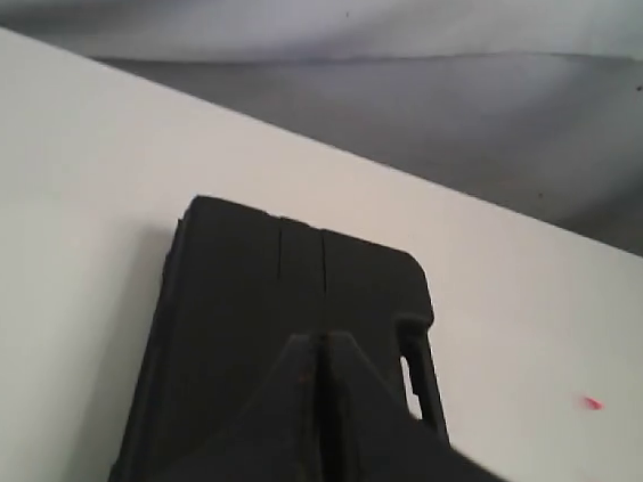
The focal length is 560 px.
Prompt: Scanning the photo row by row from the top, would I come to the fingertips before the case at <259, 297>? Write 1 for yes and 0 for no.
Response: 0.

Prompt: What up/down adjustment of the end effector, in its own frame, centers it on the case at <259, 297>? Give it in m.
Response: It's 0.095m down.

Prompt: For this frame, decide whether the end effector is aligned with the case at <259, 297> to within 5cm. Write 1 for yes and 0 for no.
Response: 0

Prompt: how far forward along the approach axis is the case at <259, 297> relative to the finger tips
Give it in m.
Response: 0.247m ahead.

